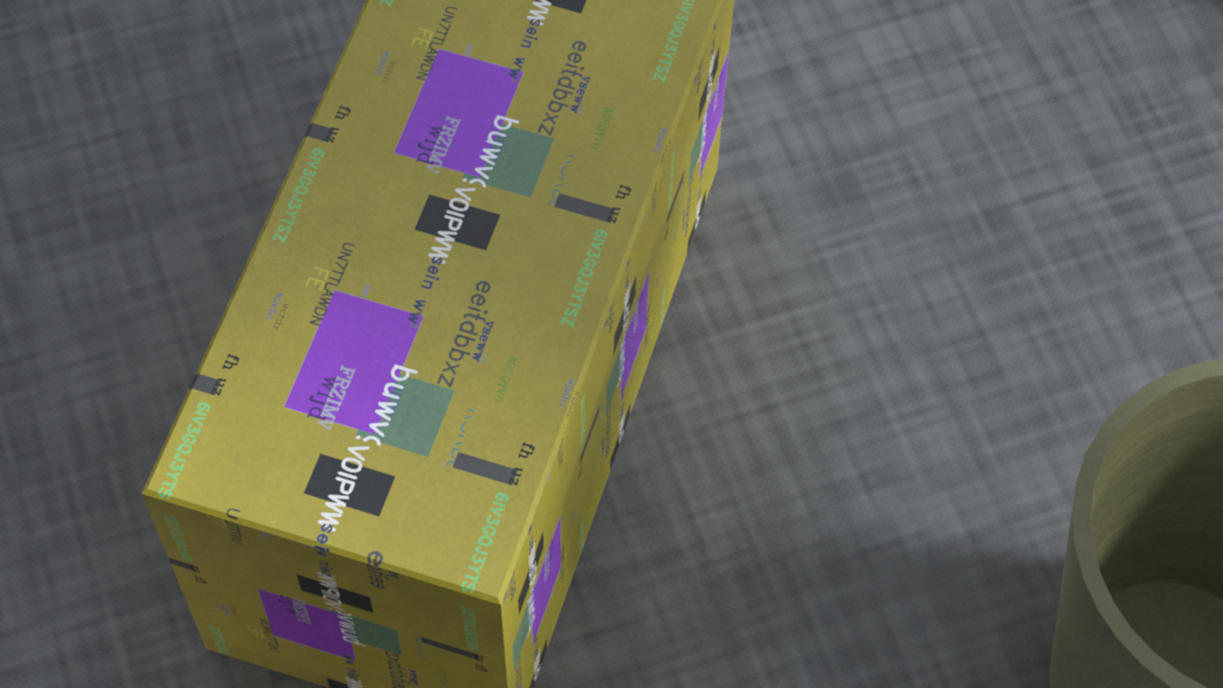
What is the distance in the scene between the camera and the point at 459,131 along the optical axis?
16.16 inches

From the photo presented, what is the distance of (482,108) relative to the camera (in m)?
0.413

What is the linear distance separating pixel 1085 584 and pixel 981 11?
183 mm

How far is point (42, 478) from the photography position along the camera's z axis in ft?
1.513

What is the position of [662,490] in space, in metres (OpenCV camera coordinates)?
(0.010, 0.029, 0.462)

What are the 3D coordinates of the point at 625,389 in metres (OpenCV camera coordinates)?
(0.003, 0.009, 0.449)

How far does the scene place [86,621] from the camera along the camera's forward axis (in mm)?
447

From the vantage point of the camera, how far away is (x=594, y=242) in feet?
1.313

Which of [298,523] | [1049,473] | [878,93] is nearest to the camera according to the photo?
[298,523]

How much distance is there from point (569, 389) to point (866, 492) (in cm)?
9.7

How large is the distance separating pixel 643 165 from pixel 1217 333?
0.470 feet

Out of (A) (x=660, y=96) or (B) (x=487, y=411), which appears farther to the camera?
(A) (x=660, y=96)

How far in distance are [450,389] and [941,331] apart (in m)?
0.133

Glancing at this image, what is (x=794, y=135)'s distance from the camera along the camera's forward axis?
1.643ft

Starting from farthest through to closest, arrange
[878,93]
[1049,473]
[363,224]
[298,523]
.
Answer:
[878,93], [1049,473], [363,224], [298,523]

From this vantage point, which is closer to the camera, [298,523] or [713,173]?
[298,523]

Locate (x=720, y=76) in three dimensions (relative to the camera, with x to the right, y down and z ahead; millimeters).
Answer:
(22, -53, 455)

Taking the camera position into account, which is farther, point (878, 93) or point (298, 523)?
point (878, 93)

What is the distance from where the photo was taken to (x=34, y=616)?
448 millimetres

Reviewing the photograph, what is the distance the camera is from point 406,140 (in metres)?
0.409

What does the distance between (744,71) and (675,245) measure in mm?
65

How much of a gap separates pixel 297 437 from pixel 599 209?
6.7 centimetres

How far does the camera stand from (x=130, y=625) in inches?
17.60
